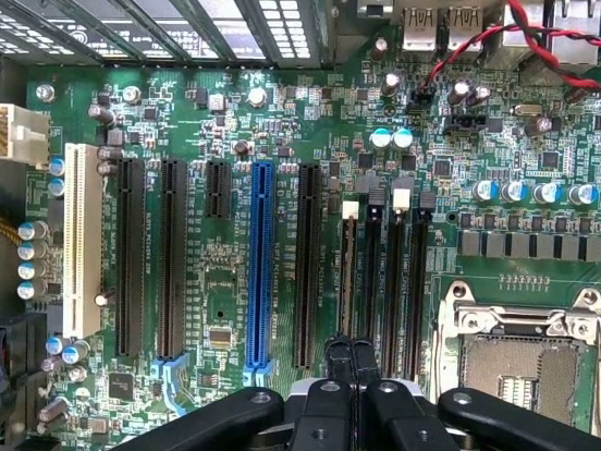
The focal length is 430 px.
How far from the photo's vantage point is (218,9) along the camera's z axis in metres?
0.142

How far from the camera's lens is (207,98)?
0.640ft

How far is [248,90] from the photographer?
0.194 metres

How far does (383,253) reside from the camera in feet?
0.619

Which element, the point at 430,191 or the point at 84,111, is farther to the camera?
the point at 84,111

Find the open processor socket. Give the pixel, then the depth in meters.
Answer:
(527, 363), 0.182 meters

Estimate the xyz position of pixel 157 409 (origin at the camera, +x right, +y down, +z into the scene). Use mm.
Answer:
(-68, 87, 203)

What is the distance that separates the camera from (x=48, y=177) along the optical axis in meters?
0.204

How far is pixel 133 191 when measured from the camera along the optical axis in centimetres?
19.2

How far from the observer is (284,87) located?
0.192 metres

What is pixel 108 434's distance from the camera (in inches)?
8.09

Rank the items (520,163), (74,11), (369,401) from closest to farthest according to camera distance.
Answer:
(369,401)
(74,11)
(520,163)

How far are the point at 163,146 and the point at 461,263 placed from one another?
14.4cm

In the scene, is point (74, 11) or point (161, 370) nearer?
point (74, 11)

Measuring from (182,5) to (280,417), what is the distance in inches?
4.97

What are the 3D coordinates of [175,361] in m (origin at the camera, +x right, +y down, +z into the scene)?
(-0.055, 0.060, 0.192)

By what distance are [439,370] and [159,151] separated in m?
0.160

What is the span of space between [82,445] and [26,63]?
0.182m
